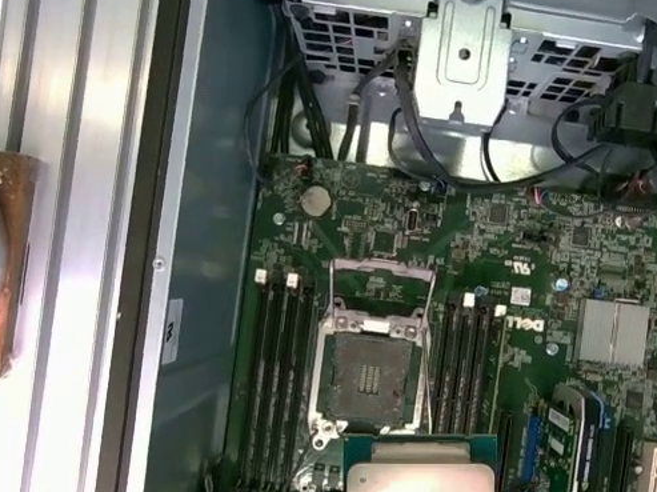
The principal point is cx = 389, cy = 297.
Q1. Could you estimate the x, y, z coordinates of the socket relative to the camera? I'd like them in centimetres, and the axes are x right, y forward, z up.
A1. (-1.6, 35.6, -5.4)

